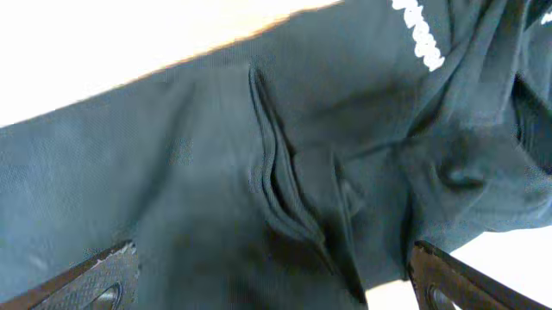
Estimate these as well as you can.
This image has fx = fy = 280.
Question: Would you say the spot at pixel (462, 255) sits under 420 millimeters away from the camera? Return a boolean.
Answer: True

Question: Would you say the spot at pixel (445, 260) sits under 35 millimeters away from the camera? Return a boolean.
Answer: False

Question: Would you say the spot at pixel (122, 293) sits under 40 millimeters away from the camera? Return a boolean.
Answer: False

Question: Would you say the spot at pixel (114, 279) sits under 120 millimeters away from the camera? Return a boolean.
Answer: True

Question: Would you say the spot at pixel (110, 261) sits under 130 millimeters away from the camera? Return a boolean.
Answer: True

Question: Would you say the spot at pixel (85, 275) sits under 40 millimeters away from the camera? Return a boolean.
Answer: False

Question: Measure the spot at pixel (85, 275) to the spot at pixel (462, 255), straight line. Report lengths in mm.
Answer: 246

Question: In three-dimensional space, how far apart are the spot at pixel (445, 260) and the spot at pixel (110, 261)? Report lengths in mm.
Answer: 94

